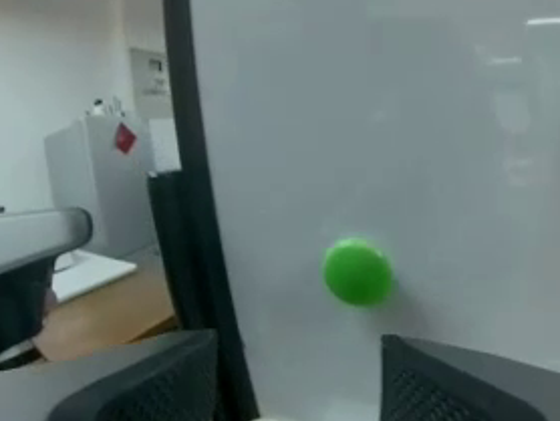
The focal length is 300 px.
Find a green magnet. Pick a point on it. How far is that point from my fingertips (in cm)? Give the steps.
Where the fingertips would meet: at (282, 325), depth: about 10.7 cm
Green magnet: at (357, 274), depth: about 14.3 cm
Ahead = object depth - fingertip depth = 14.3 - 10.7 = 3.6 cm
Right of the fingertips: about 3.4 cm
Down from the fingertips: about -0.8 cm
Total distance = sqrt(ahead^2 + right^2 + down^2) = sqrt(3.6^2 + 3.4^2 + (-0.8)^2) = 5.0 cm
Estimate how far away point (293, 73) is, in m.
0.15
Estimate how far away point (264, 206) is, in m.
0.17
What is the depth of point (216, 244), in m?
0.18
